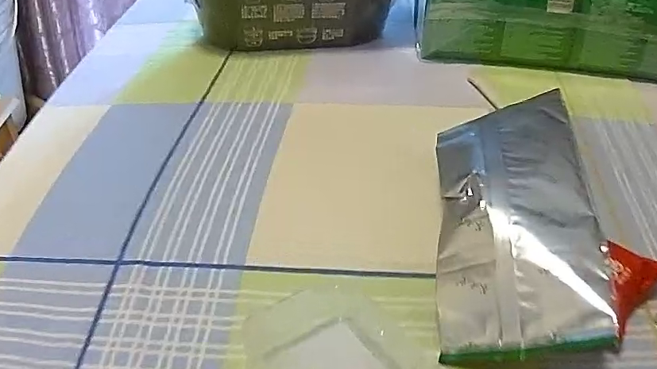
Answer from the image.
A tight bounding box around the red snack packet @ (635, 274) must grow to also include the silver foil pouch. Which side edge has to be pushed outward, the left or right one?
left
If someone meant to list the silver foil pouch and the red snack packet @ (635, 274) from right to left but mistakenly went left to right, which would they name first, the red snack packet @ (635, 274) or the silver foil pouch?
the silver foil pouch
